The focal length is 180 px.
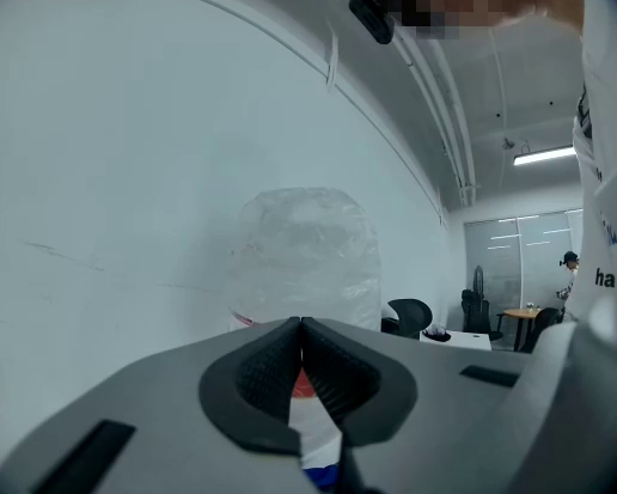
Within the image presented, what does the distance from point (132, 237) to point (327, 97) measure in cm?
82.8

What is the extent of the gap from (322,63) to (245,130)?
684 mm

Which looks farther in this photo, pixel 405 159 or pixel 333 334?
pixel 405 159

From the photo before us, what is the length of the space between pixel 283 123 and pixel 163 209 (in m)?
0.406

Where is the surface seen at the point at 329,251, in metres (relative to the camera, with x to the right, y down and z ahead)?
(0.024, 0.006, 0.208)

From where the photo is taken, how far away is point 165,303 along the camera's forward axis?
0.263 meters

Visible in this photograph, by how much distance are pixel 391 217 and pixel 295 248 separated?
0.859 m

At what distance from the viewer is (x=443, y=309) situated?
2029 mm

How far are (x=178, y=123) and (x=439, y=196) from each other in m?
2.963

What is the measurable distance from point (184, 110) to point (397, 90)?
1892 millimetres

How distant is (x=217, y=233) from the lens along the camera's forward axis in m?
0.333

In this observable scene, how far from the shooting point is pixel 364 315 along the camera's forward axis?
22.9cm

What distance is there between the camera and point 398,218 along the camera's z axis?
990mm

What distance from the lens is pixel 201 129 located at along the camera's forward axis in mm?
305

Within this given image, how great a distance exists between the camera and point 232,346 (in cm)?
7.2

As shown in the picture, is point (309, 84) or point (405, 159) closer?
point (309, 84)

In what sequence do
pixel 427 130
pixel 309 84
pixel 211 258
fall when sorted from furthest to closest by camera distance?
pixel 427 130 → pixel 309 84 → pixel 211 258

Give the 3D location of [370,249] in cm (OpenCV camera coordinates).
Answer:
(8.3, 0.4, 23.8)

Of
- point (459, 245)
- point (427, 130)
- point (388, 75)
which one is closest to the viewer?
point (388, 75)

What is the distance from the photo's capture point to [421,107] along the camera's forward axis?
4.534 ft

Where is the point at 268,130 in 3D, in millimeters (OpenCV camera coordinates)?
(-106, -314, 422)

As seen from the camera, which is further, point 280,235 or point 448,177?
point 448,177

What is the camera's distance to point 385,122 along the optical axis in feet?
3.446
